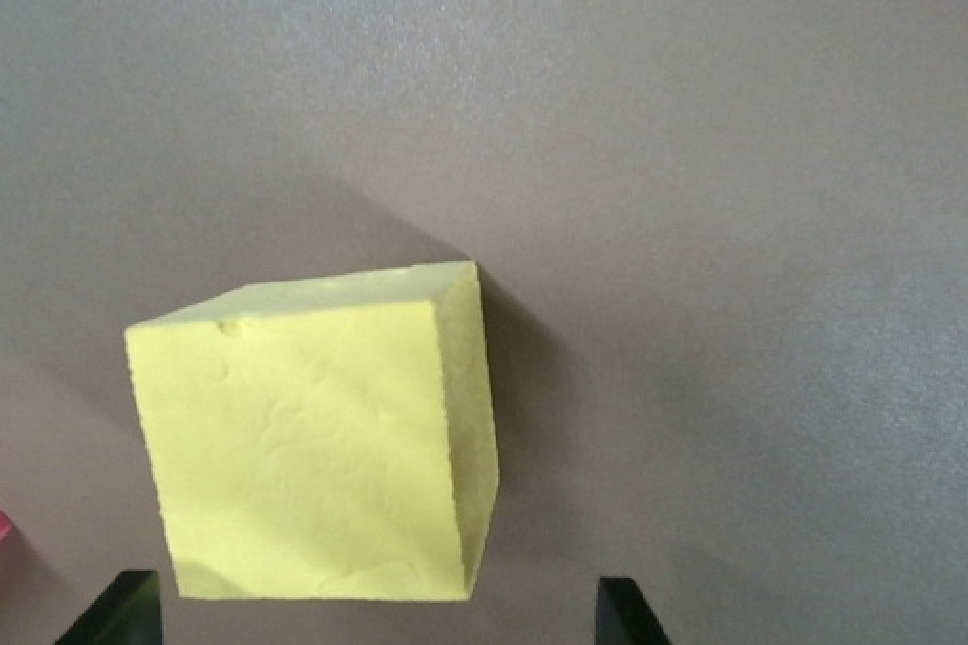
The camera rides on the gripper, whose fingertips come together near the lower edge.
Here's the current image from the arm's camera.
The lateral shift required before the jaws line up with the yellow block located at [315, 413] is 0.4 inches left.
